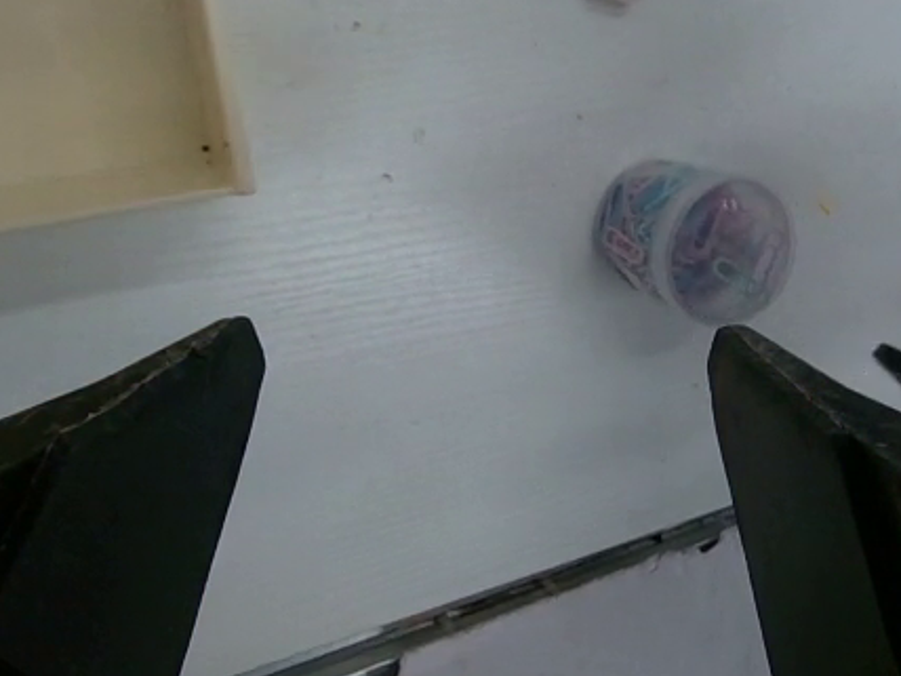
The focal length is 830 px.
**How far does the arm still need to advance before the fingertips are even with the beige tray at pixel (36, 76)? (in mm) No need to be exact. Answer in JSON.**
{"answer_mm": 123}

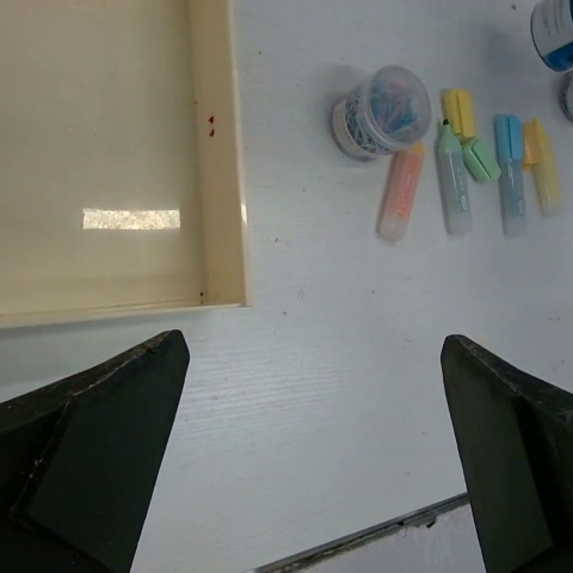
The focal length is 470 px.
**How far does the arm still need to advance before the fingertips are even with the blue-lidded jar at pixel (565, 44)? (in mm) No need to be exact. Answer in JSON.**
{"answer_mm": 324}

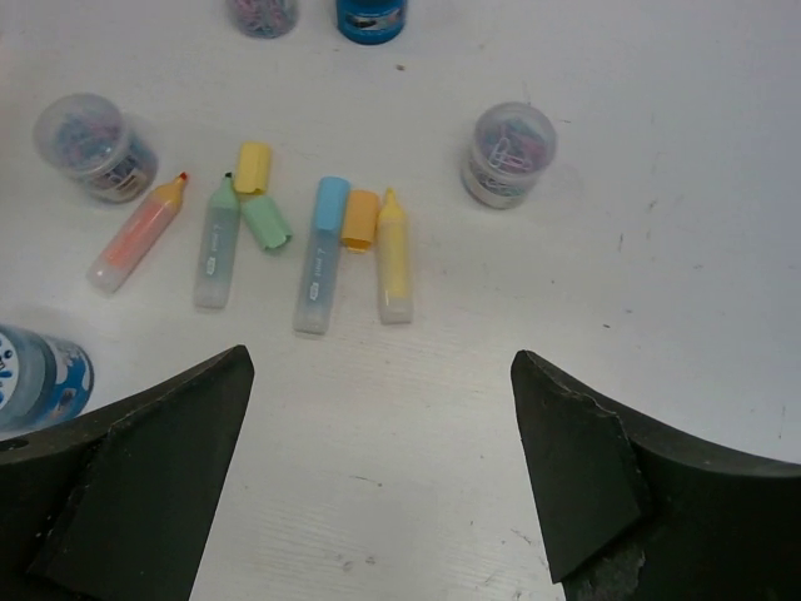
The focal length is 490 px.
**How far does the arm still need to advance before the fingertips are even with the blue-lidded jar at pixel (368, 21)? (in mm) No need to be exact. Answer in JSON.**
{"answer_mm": 338}

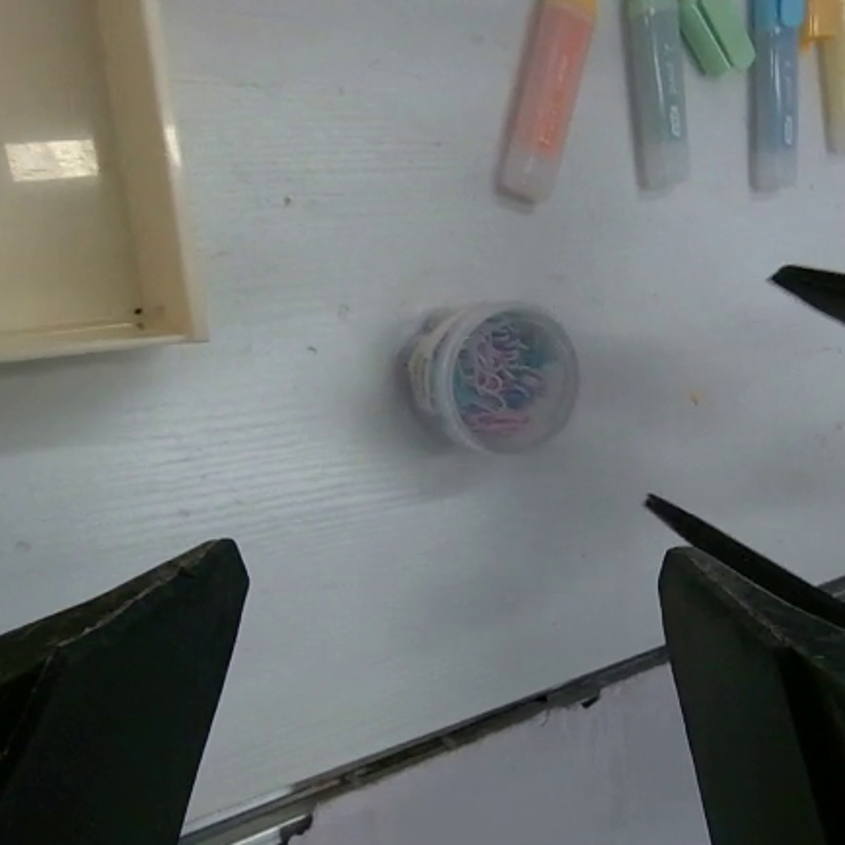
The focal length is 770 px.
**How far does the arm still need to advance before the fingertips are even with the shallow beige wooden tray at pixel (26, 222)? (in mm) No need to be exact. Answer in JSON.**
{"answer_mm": 132}

